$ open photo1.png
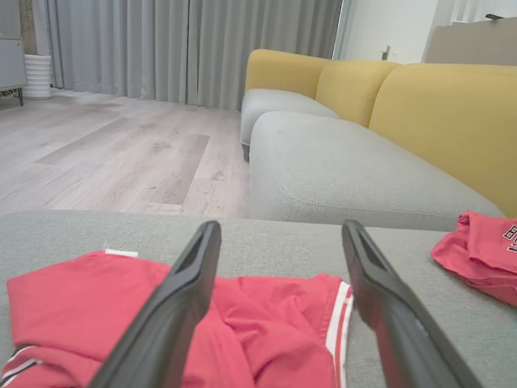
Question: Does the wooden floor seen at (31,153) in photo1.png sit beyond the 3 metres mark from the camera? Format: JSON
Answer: {"answer": false}

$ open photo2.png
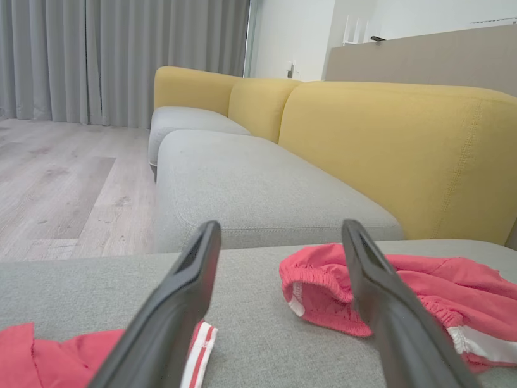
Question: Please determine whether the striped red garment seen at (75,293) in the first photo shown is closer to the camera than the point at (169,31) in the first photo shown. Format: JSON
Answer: {"answer": true}

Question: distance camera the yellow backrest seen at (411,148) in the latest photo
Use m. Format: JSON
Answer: {"answer_m": 0.8}

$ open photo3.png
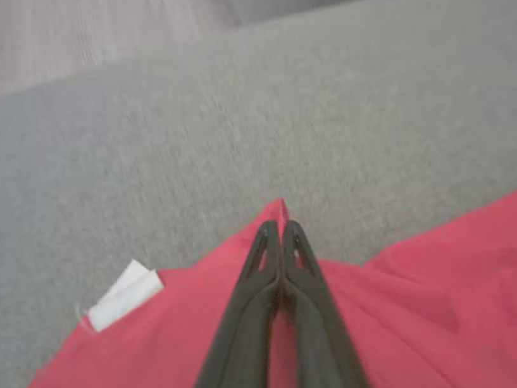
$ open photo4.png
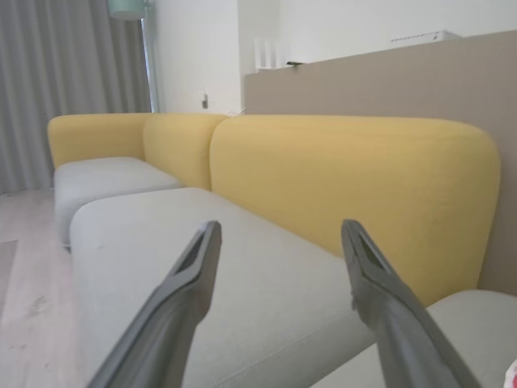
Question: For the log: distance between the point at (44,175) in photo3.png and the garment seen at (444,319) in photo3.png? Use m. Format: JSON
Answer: {"answer_m": 0.2}

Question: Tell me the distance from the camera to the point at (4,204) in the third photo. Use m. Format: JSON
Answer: {"answer_m": 0.2}

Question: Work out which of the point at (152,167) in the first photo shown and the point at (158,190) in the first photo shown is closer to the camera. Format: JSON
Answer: {"answer": "point at (158,190) in the first photo shown"}

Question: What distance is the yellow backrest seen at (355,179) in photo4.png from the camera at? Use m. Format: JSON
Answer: {"answer_m": 0.7}

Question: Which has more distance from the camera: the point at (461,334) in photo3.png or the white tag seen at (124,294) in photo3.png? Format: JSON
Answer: {"answer": "white tag seen at (124,294) in photo3.png"}

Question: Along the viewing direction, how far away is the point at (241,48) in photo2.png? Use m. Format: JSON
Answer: {"answer_m": 3.5}

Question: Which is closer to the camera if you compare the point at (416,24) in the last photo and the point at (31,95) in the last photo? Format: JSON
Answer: {"answer": "point at (416,24) in the last photo"}

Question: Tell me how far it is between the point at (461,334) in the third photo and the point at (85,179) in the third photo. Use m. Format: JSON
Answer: {"answer_m": 0.2}

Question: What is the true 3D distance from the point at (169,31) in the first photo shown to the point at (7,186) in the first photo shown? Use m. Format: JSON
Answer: {"answer_m": 2.6}

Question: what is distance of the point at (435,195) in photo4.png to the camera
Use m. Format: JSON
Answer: {"answer_m": 0.6}

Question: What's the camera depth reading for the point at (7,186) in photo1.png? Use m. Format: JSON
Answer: {"answer_m": 1.2}

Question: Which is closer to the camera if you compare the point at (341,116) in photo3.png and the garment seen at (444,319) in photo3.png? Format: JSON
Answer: {"answer": "garment seen at (444,319) in photo3.png"}

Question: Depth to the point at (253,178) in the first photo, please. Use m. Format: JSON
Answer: {"answer_m": 1.0}

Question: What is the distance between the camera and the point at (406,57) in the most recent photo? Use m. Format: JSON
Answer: {"answer_m": 0.9}

